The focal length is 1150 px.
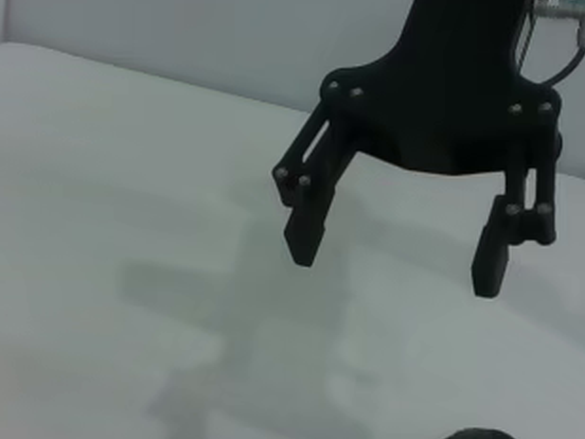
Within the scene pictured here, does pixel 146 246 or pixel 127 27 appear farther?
pixel 127 27

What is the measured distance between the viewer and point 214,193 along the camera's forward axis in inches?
28.86

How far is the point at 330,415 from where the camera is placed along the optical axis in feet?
1.702

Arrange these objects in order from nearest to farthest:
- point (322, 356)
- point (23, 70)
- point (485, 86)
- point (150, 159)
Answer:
point (485, 86)
point (322, 356)
point (150, 159)
point (23, 70)

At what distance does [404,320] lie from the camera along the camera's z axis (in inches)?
24.52

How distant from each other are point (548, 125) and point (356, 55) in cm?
48.6

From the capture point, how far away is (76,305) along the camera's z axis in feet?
1.845

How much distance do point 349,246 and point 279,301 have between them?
0.322 feet

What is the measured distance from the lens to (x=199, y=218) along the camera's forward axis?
27.30 inches

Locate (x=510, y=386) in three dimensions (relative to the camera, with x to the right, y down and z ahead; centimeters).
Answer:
(10.8, 8.3, 57.7)

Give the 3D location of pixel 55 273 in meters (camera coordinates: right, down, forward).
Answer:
(-0.122, 0.028, 0.589)

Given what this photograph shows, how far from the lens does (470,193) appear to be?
0.828 meters

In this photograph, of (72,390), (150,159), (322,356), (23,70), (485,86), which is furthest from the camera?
(23,70)

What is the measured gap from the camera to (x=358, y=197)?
777 mm

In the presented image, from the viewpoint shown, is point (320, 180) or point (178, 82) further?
point (178, 82)

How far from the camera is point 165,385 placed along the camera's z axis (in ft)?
1.685

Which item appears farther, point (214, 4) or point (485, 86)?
point (214, 4)

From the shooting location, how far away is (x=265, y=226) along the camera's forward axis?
27.64 inches

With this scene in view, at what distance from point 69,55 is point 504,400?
1.701 ft

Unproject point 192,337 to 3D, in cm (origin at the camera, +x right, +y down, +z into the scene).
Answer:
(-4.9, 5.8, 55.8)

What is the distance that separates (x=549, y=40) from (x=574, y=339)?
0.301m

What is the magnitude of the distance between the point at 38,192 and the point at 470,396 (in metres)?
0.284

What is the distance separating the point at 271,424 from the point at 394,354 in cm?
10.5
